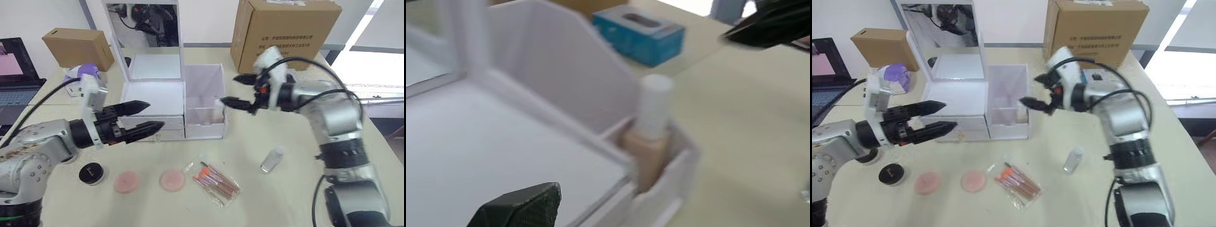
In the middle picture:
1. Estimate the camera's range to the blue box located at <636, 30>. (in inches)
Maybe 21.5 in.
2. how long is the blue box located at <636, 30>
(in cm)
Somewhere around 14.3 cm.
